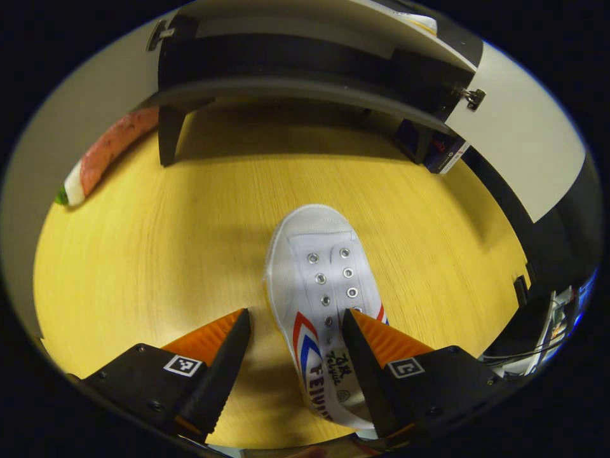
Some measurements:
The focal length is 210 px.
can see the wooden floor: yes
